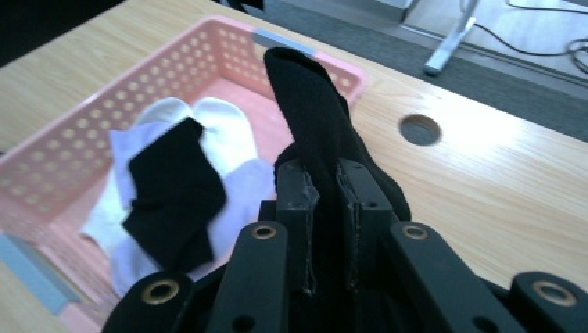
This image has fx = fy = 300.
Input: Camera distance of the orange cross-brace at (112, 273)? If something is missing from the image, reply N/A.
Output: N/A
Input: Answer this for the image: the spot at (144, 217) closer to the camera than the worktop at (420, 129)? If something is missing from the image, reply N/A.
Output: yes
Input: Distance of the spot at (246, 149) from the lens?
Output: roughly 339 millimeters
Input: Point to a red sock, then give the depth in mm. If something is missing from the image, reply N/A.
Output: N/A
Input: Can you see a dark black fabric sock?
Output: yes
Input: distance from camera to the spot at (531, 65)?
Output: roughly 1320 millimeters
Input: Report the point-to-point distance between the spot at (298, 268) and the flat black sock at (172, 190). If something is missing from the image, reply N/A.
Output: roughly 233 millimeters
